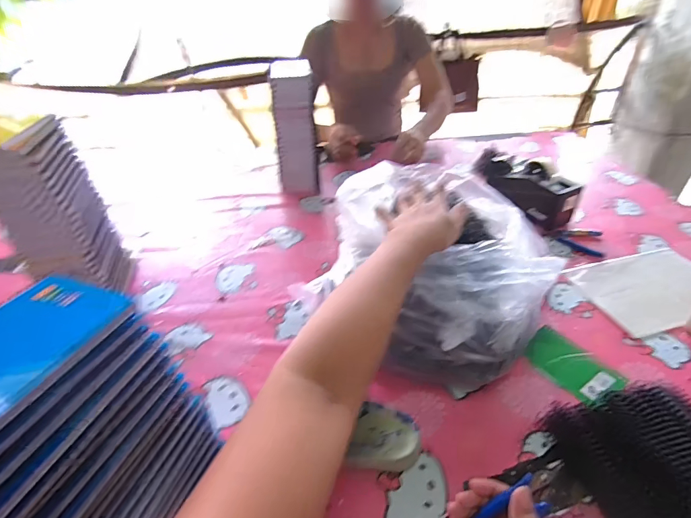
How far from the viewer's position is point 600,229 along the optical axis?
2.669 ft

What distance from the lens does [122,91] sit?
156.5cm

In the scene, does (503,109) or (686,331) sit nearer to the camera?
(686,331)

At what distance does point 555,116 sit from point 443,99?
3.606ft

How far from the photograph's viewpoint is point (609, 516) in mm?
385

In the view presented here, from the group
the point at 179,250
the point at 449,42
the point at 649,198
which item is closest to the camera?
the point at 179,250

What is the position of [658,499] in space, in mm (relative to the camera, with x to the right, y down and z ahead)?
(317, 243, 379)

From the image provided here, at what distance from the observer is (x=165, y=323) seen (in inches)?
24.51

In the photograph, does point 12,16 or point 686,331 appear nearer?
point 686,331

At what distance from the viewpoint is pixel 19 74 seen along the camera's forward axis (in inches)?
72.16

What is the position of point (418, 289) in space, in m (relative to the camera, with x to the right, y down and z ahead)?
(0.085, 0.036, 0.449)

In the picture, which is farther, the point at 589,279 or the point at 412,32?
the point at 412,32

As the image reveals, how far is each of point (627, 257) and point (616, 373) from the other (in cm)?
28.3

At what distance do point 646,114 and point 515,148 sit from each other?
3.523 ft

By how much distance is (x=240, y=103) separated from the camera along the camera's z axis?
5.342 ft

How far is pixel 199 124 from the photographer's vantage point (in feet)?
5.522

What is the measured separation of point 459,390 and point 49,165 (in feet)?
2.078

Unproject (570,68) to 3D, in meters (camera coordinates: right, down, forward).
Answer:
(1.096, -0.925, 1.842)

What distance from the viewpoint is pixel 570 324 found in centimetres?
60.6

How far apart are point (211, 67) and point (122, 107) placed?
39.3cm

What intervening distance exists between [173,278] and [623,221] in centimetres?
93.5

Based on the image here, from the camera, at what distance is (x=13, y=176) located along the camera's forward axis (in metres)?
0.511

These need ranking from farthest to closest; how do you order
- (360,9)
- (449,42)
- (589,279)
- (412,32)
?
1. (449,42)
2. (412,32)
3. (360,9)
4. (589,279)
